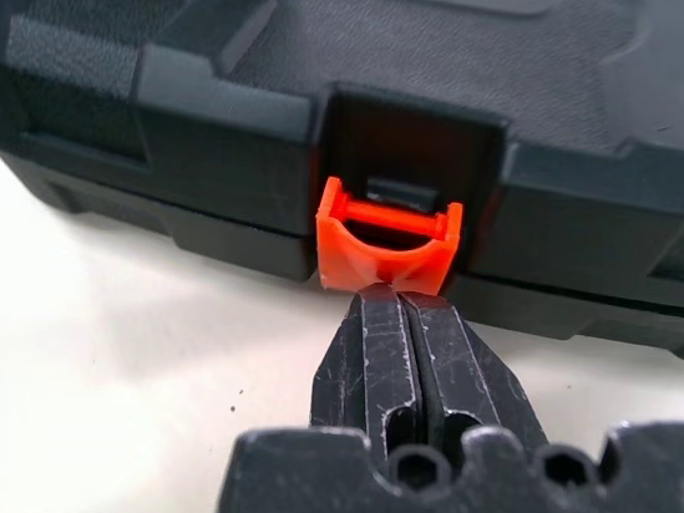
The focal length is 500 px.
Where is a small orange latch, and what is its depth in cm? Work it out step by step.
Position in the image: (351, 264)
Endpoints: (316, 229), (453, 258)
Size in pixels = √((453 - 316)² + (258 - 229)²) = 140 px
Real size ≈ 2.4 cm
Distance = focal length · real size / size in pixels = 500 · 2.4 / 140 = 8.6 cm
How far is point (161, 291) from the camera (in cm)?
13.1
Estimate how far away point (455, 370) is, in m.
0.067
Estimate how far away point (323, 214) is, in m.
0.086
